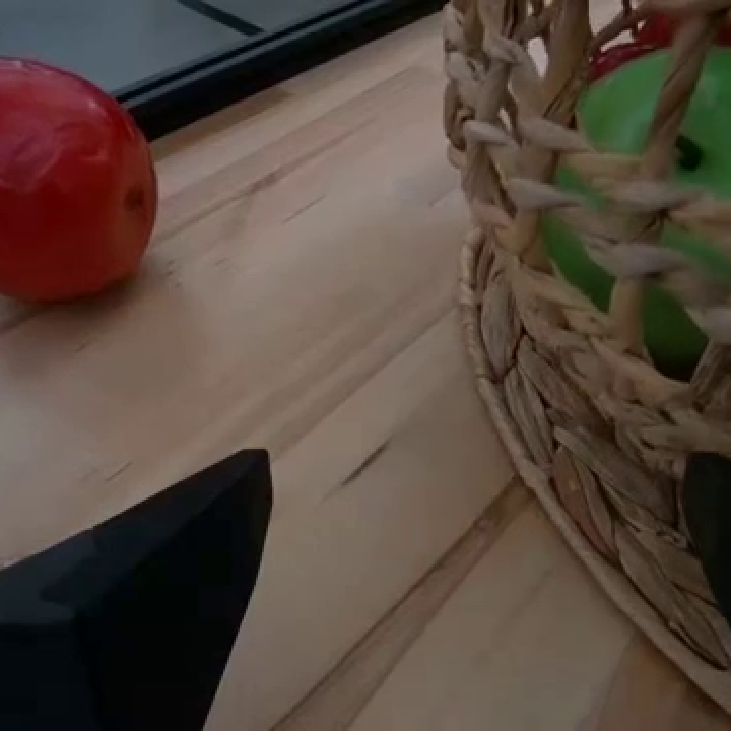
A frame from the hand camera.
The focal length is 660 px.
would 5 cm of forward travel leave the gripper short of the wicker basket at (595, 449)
Yep

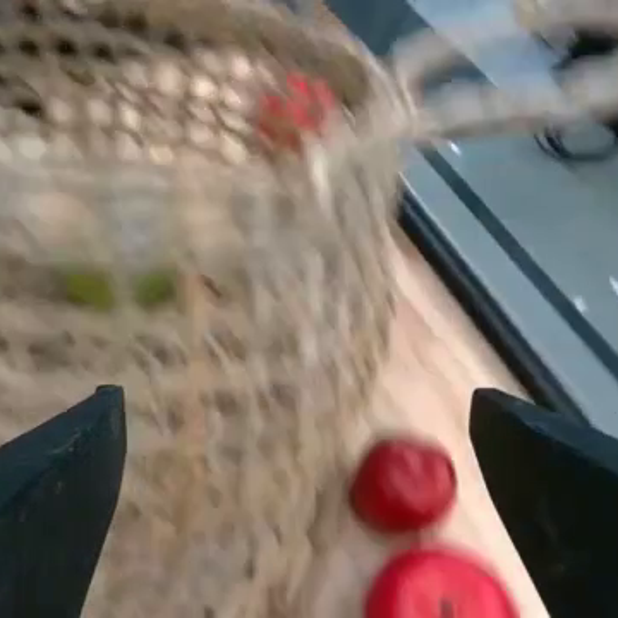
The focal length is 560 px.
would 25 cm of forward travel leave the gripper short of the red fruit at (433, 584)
Nope

